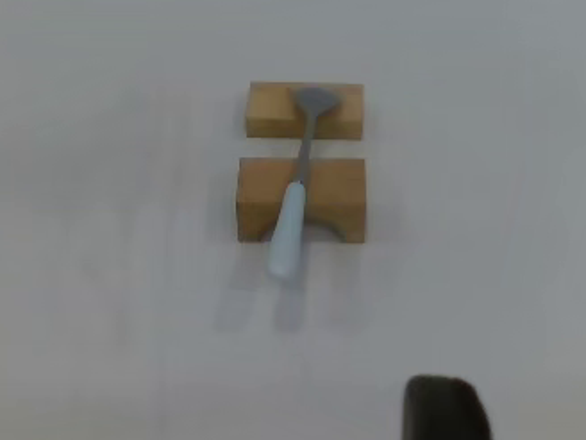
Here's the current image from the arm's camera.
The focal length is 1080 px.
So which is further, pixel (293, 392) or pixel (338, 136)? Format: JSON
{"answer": "pixel (338, 136)"}
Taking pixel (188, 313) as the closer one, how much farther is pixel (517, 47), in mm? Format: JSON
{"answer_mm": 133}
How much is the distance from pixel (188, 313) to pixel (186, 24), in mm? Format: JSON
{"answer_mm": 220}
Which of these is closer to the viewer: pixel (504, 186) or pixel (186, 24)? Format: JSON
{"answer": "pixel (504, 186)"}
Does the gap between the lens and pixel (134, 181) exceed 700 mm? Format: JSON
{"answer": false}
